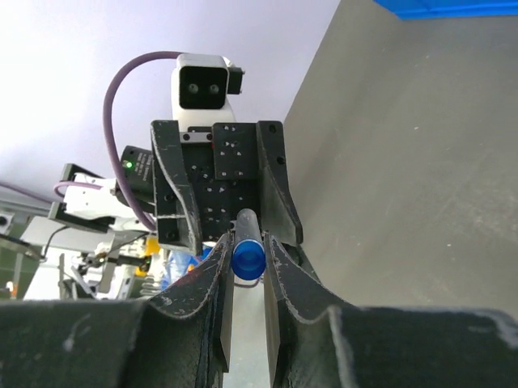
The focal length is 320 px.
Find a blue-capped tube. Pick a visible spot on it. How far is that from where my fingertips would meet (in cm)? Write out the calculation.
Where the fingertips would meet: at (250, 239), depth ~ 14.9 cm
Blue-capped tube: at (248, 258), depth ~ 11.6 cm
Forward = object depth - fingertip depth = 11.6 - 14.9 = -3.3 cm
Right of the fingertips ~ 0.0 cm
Down from the fingertips ~ 0.2 cm
Total distance = sqrt(forward**2 + right**2 + down**2) = sqrt((-3.3)**2 + 0.0**2 + 0.2**2) = 3.3 cm
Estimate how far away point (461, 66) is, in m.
0.39
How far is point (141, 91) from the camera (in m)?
0.74
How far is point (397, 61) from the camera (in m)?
0.50
